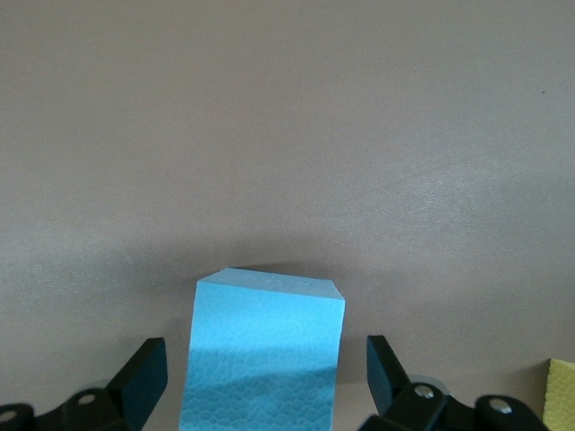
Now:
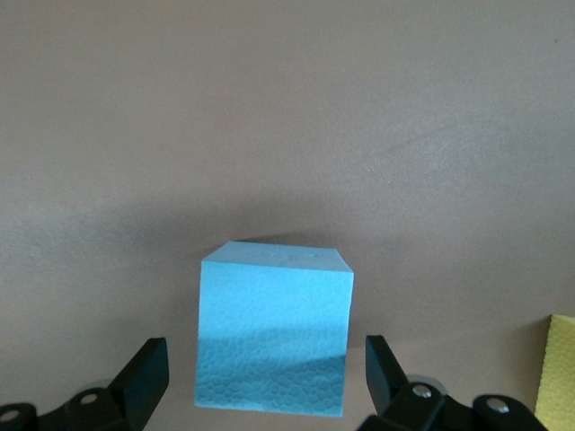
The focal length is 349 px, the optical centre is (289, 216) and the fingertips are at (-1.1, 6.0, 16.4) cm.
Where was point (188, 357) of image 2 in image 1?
[177, 384]
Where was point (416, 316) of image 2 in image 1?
[410, 353]
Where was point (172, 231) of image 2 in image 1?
[172, 255]
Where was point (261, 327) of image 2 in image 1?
[251, 350]
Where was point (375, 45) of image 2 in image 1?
[374, 89]
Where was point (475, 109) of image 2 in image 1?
[469, 151]
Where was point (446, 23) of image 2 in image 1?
[441, 72]
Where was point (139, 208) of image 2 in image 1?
[142, 231]
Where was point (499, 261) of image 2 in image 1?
[495, 301]
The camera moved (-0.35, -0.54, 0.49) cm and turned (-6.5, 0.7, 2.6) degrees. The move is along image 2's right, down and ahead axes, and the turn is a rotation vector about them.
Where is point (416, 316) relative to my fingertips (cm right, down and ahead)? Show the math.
Same point in image 1: (410, 353)
Lens distortion: small, but the shift is too small to rely on once the turn is undone
Depth ≈ 19.4 cm
Right of the camera = (x − centre x) × depth / focal length = (416 − 289) × 19.4 / 349 = 7.1 cm
Down from the camera = (y − centre y) × depth / focal length = (316 − 216) × 19.4 / 349 = 5.6 cm
From the fingertips = (right, down, depth) − fingertips = (7.1, 5.6, 19.4) − (-1.1, 6.0, 16.4) = (8.2, -0.4, 3.0) cm
Would closing now pinch that exact spot? no
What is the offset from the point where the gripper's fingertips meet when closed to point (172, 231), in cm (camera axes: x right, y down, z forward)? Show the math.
Same point in image 1: (172, 255)
Lens distortion: small
Without the rotation = (172, 255) rotated by (6.5, -0.7, -2.6) degrees = (169, 221)
Parallax in y = 221 − 231 = -10 px
Pixels from centre = 221 − 216 = 5 px
Depth = (focal length × move down − pixels from centre × move ahead) / parallax = (349 × (-0.54) − 5 × 0.49) / (-10) = (-188.46 − 2.45) / (-10) = -190.91 / (-10) = 19.1 cm
Right of the camera = (x − centre x) × depth / focal length = (172 − 289) × 19.1 / 349 = -6.4 cm
Down from the camera = (y − centre y) × depth / focal length = (231 − 216) × 19.1 / 349 = 0.8 cm
From the fingertips = (right, down, depth) − fingertips = (-6.4, 0.8, 19.1) − (-1.1, 6.0, 16.4) = (-5.3, -5.2, 2.7) cm
Would closing now pinch that exact spot? no
